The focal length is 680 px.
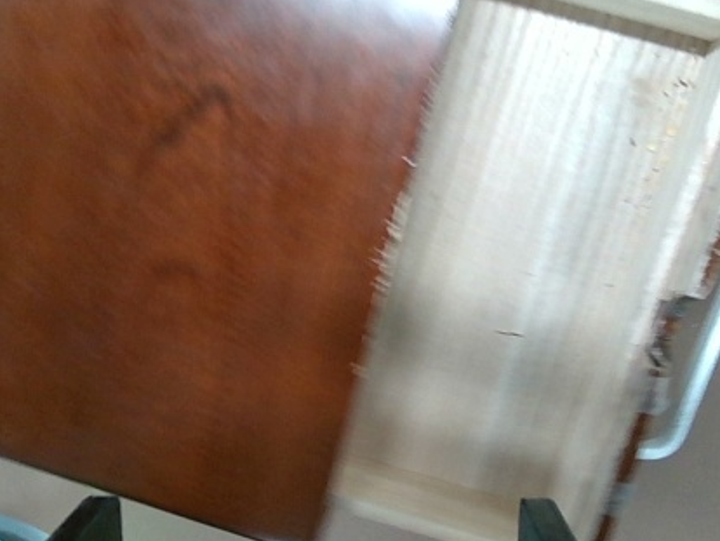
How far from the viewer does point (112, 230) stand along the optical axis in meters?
0.347

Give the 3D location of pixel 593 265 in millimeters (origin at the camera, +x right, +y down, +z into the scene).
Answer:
(139, -3, 399)

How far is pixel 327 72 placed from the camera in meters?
0.312

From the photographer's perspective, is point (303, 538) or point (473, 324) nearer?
point (303, 538)

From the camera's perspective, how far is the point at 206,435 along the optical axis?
36.3cm

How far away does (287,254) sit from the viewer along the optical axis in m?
0.334

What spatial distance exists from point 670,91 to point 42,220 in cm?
34.9

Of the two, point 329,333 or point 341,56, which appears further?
point 329,333

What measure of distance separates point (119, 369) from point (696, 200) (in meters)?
0.318

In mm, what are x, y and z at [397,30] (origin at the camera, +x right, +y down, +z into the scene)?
(17, -108, 304)

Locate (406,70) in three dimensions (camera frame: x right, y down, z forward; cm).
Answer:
(2.1, -9.1, 30.6)

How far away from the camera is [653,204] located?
0.386 m

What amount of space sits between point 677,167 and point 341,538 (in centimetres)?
41.8

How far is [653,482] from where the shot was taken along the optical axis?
0.537m

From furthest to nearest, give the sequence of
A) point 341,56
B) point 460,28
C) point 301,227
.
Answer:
point 460,28 > point 301,227 > point 341,56

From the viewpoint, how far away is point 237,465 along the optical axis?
36.3 cm

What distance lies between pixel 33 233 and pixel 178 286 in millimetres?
83

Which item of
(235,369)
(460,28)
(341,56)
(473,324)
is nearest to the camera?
(341,56)

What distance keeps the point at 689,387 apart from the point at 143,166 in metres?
0.322

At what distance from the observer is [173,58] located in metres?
0.323

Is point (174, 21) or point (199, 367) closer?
point (174, 21)

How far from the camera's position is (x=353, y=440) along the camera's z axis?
440 mm
